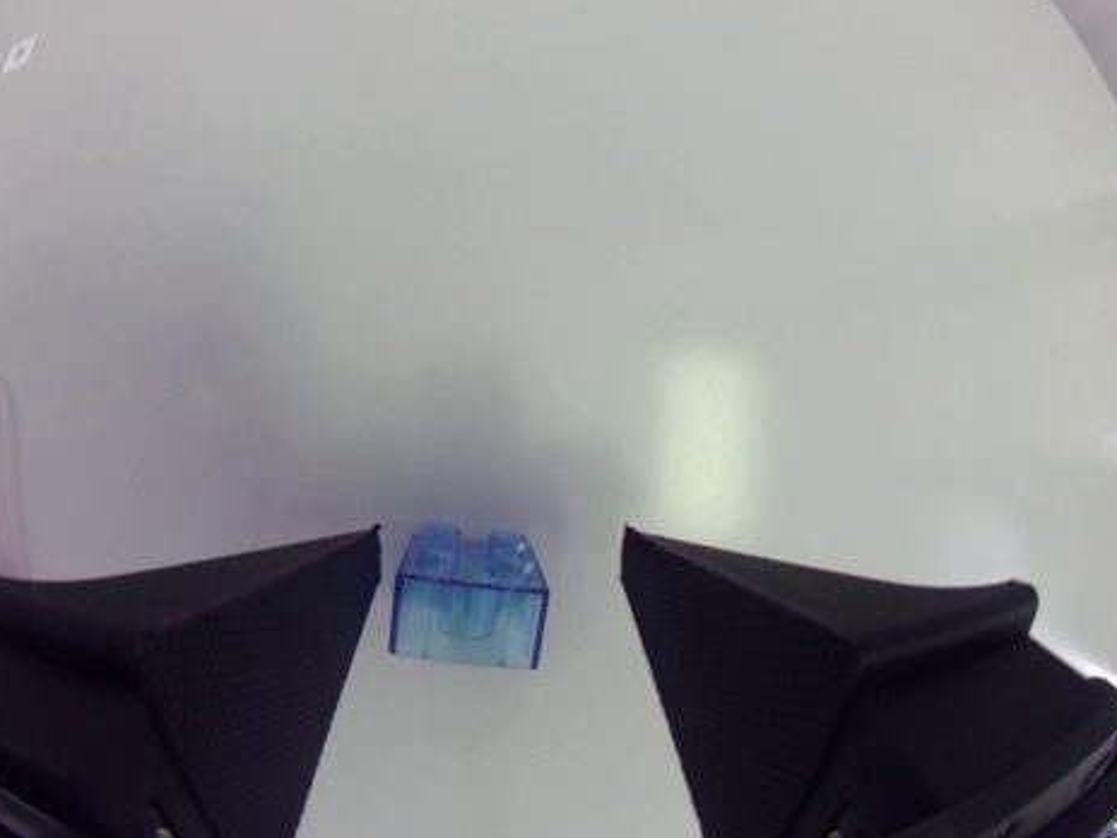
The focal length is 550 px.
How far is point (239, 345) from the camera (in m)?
0.13
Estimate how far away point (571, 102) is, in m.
0.13
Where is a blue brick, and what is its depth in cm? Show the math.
Location: (470, 595)
Edges: (396, 588), (544, 605)
Span in the image = sqrt((544 - 396)^2 + (605 - 588)^2) = 149 px
Physical span: about 2.9 cm
Distance = focal length * physical span / span in the image = 550 * 2.9 / 149 = 10.7 cm
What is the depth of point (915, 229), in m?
0.14
